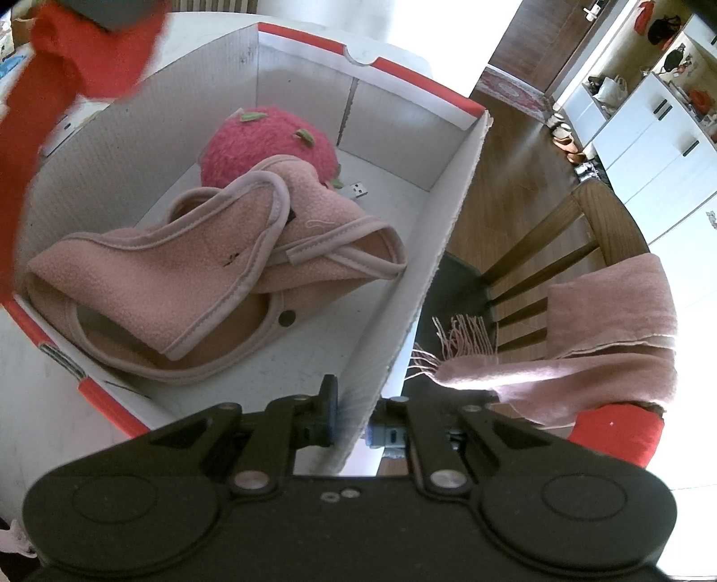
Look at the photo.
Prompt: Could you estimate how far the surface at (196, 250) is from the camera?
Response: 6.4 in.

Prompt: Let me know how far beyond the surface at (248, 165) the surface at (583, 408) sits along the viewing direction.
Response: 6.5 in.

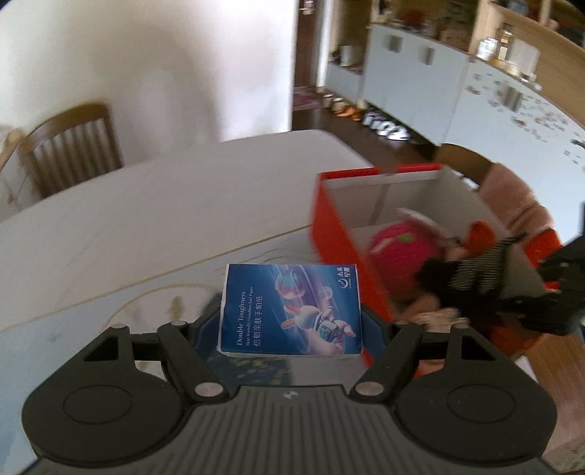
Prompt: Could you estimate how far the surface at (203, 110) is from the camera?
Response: 42.5 in.

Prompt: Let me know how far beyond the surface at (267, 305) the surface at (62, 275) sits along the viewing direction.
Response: 7.1 in.

